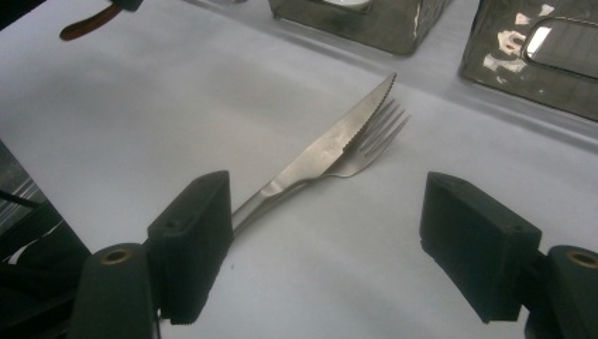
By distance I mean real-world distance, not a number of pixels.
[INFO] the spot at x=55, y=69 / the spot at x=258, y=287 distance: 34 cm
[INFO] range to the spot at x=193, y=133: 26 cm
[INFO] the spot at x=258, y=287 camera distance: 19 cm
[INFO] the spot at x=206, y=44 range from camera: 31 cm
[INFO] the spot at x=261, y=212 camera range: 20 cm
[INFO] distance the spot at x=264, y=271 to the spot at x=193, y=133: 13 cm
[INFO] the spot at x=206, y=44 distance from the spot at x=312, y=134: 16 cm
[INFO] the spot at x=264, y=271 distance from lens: 19 cm
